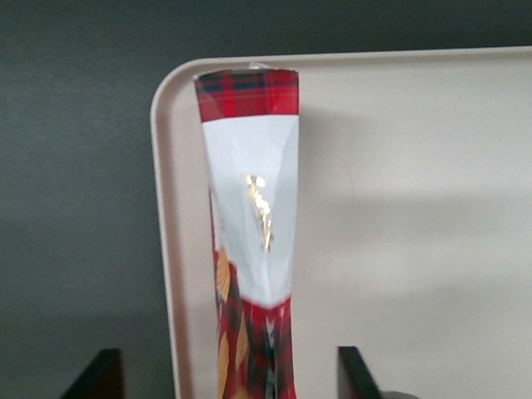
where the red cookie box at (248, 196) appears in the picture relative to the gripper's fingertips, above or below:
above
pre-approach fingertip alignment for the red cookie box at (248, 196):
right by 1 cm; up by 6 cm
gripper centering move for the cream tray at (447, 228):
right by 14 cm; up by 3 cm
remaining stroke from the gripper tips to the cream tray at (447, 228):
11 cm
